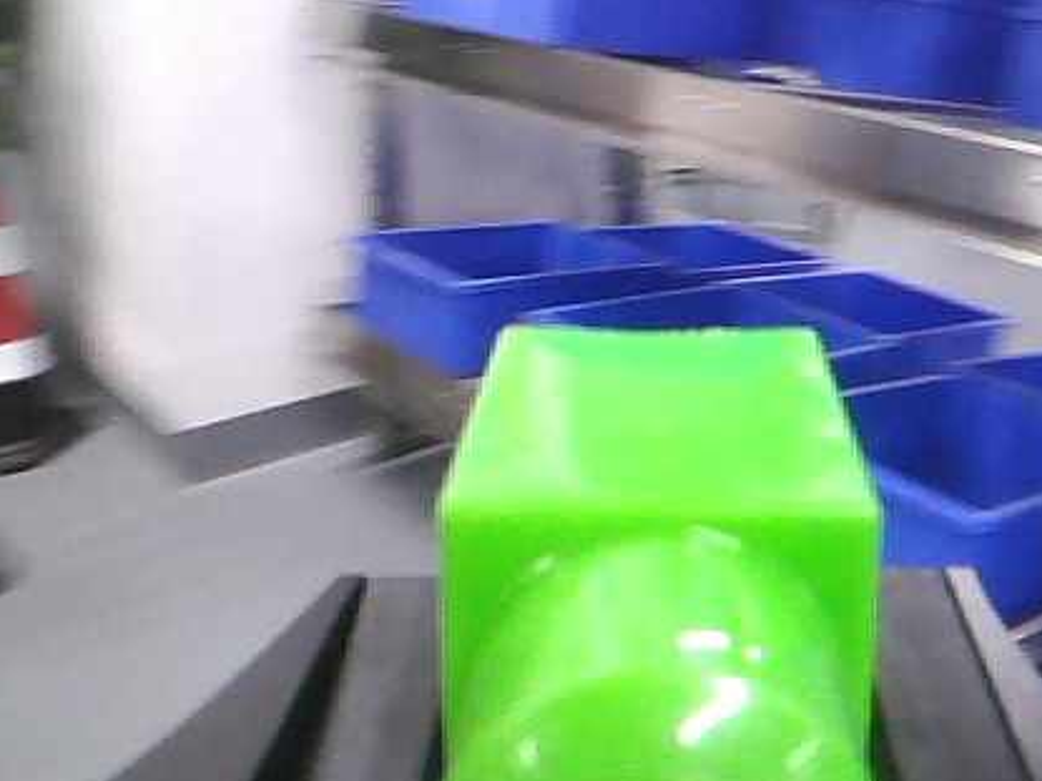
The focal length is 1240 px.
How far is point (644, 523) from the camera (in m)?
0.087
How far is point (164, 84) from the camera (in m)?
2.065
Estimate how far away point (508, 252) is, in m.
2.283
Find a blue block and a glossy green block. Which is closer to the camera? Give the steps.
Blue block: at (440, 292), depth ≈ 190.4 cm
Glossy green block: at (664, 508), depth ≈ 8.7 cm
Comparison: 8.7 < 190.4
Closer: glossy green block
